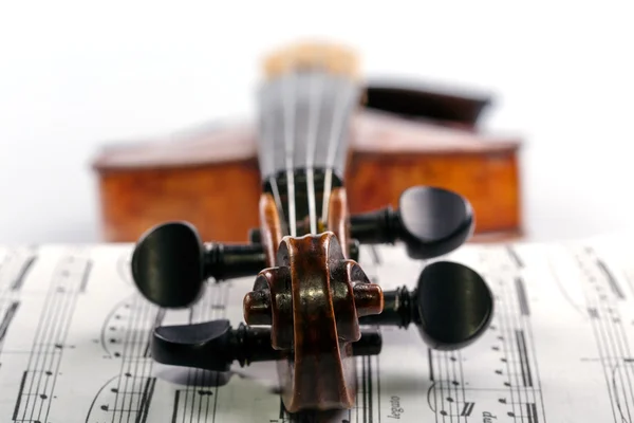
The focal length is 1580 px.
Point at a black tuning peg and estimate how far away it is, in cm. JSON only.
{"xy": [230, 346], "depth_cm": 46.5}
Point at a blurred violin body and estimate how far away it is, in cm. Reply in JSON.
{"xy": [373, 166], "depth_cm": 63.6}
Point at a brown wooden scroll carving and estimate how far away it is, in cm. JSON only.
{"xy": [314, 318], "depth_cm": 42.0}
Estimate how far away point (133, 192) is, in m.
0.639
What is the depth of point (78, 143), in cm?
84.3
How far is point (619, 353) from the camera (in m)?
0.495
